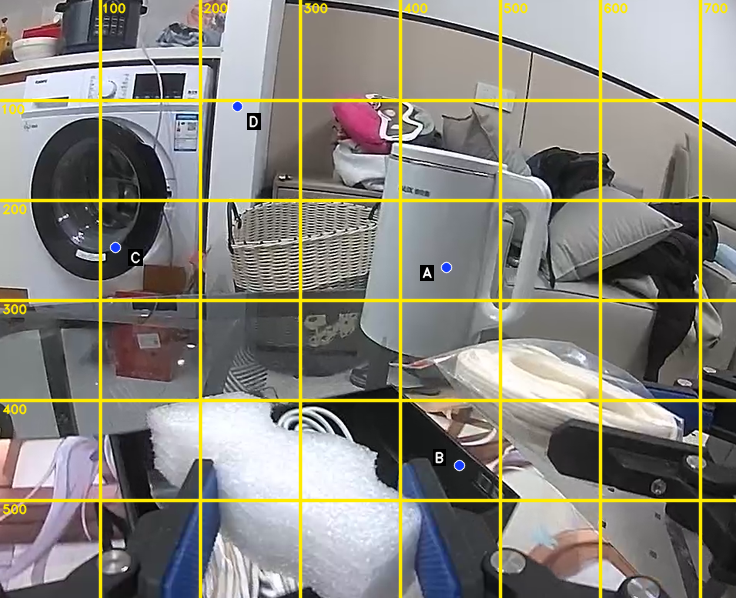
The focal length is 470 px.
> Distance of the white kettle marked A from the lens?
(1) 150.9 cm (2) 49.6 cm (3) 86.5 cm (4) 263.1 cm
2
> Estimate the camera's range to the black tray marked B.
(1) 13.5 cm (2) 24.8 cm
2
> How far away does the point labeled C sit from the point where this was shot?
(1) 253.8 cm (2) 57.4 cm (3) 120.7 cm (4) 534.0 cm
3
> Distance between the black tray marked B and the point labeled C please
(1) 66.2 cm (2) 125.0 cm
2
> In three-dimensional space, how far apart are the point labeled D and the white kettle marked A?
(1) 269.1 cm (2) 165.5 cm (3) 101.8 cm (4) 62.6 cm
3
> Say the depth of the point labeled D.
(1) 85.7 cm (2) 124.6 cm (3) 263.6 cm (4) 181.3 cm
2
